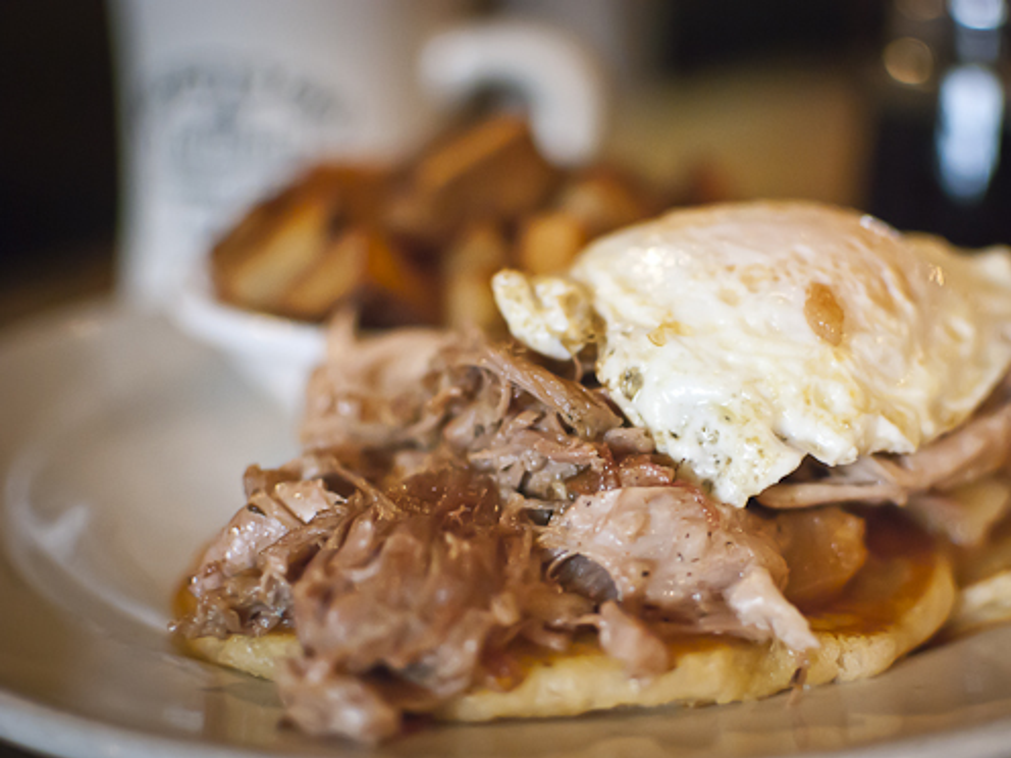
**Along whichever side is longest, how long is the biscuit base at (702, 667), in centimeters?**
10.1 centimeters

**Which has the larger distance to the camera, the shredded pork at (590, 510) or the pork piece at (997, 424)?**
The pork piece

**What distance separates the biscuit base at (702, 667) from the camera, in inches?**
7.1 inches

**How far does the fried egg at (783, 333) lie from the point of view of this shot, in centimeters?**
20.1 centimeters

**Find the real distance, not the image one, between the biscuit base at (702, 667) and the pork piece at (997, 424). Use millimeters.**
69 millimeters

